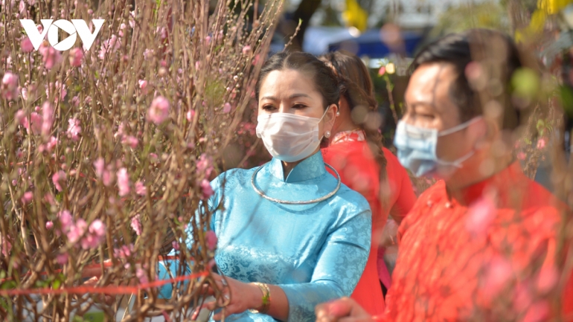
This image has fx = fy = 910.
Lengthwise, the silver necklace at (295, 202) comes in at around 0.2 m.
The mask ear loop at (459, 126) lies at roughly 1.4 m from the camera.
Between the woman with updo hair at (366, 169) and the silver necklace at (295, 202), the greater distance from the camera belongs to the woman with updo hair.
